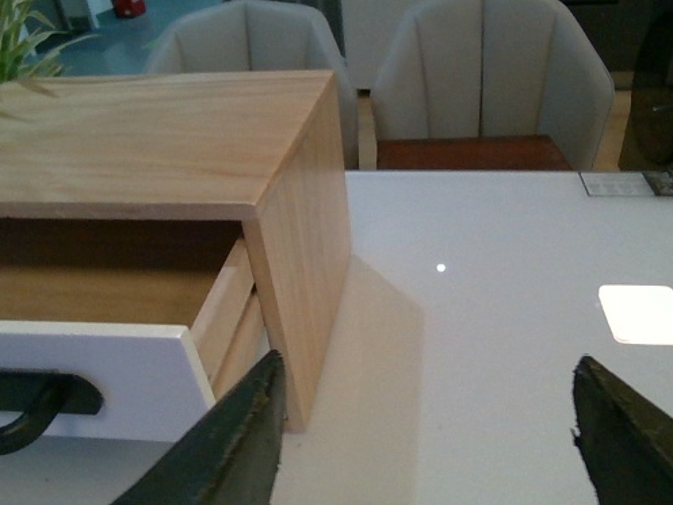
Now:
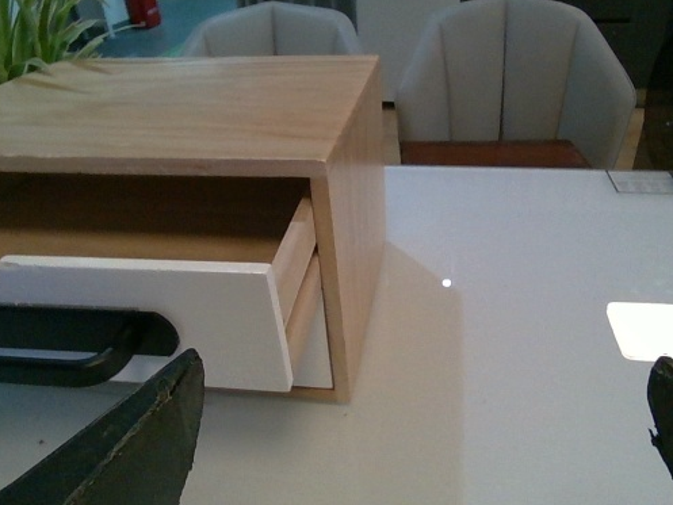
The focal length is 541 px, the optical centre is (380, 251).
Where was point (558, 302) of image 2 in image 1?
[522, 316]
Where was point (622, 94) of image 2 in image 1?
[600, 87]
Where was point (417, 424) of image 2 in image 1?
[372, 451]
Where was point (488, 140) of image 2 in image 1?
[467, 136]
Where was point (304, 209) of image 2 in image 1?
[237, 251]
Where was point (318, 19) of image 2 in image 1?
[292, 16]
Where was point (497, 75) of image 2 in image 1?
[475, 69]
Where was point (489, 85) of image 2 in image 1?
[467, 80]
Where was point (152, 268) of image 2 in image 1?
[66, 333]
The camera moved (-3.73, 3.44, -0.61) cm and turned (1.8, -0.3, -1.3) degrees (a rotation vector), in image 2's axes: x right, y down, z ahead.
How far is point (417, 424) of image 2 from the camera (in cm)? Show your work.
Match in image 1: (372, 451)
Lens distortion: small
With the camera's turn undone = (372, 451) rotated by (-1.8, 0.3, 1.3) degrees = (370, 470)
Shift in x = 370 - 417 = -47 px
Pixels from centre = 370 - 380 = -10 px
Depth = (focal length · move right - pixels from centre · move ahead) / shift = (541 · (-3.73) - (-10) · (-0.61)) / (-47) = (-2017.93 - 6.1) / (-47) = -2024.03 / (-47) = 43.1 cm
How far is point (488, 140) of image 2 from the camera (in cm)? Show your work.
Match in image 1: (467, 136)
Lens distortion: small
With the camera's turn undone = (467, 136) rotated by (-1.8, 0.3, 1.3) degrees = (472, 156)
Shift in x = 472 - 488 = -16 px
Pixels from centre = 472 - 380 = 92 px
Depth = (focal length · move right - pixels from centre · move ahead) / shift = (541 · (-3.73) - 92 · (-0.61)) / (-16) = (-2017.93 - (-56.12)) / (-16) = -1961.81 / (-16) = 122.6 cm
